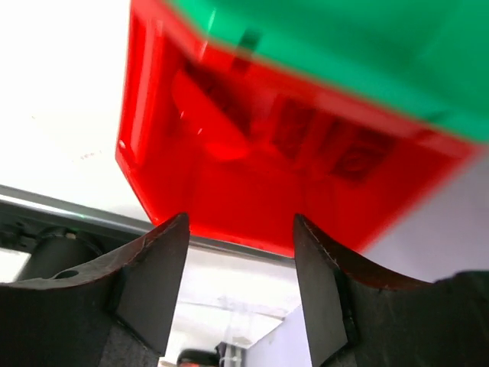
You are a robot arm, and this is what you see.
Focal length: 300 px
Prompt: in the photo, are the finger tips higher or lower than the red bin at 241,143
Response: The finger tips are lower in the photo.

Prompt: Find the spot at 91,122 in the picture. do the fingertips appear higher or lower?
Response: In the picture, the fingertips appear lower than the spot at 91,122.

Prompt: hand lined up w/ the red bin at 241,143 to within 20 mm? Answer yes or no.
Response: Yes.

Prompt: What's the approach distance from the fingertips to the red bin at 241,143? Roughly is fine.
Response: That'd be 0.07 m.

